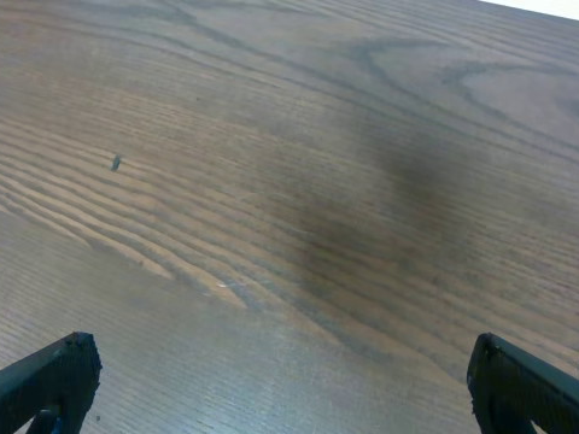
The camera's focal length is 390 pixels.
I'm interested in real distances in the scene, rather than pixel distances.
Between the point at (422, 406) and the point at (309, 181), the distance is 18 cm.
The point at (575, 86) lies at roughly 35 cm from the camera.
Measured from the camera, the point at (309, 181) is 32 cm away.
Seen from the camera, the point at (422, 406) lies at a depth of 26 cm.
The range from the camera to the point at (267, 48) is 38 cm.
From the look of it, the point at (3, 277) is 30 cm from the camera.
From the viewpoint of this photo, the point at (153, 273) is 30 cm away.
